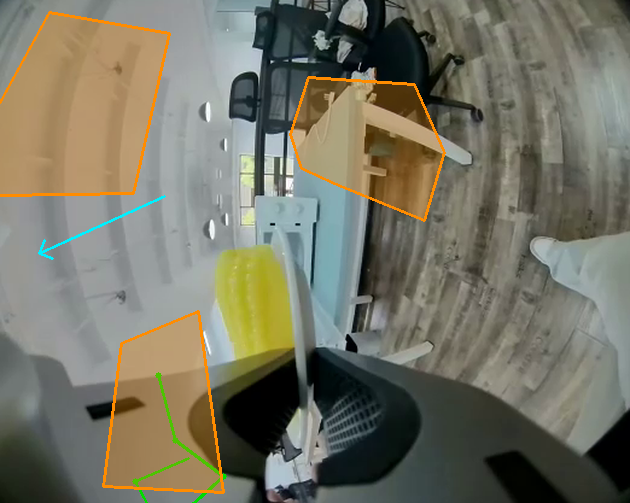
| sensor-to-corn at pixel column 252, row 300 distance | 4.1 inches |
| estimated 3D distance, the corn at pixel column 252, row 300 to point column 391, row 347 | 65.0 inches |
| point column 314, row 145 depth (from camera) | 30.7 inches |
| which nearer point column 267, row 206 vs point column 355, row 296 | Point column 267, row 206 |
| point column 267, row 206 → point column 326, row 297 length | 16.3 inches |
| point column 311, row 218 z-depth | 29.0 inches |
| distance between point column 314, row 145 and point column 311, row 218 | 14.2 inches |
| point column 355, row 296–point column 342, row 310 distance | 49.5 inches |
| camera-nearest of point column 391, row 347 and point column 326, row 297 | Point column 326, row 297 |
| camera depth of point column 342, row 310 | 24.4 inches |
